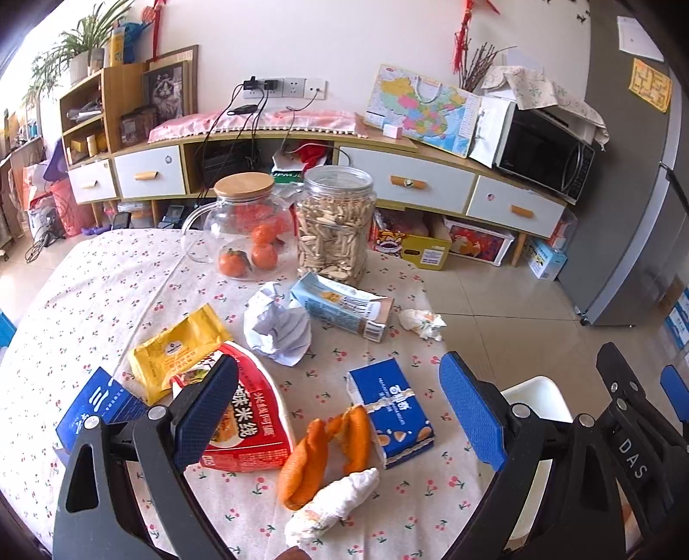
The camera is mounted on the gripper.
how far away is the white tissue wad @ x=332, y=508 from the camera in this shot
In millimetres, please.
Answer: roughly 146 millimetres
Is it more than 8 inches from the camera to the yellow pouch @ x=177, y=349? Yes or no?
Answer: yes
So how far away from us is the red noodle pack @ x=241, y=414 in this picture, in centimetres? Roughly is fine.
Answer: roughly 19 centimetres
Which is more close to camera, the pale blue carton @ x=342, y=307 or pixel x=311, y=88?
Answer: the pale blue carton @ x=342, y=307
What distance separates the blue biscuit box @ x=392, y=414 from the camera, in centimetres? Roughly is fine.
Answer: roughly 23 centimetres
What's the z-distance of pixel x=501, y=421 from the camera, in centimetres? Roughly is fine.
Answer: roughly 6 centimetres
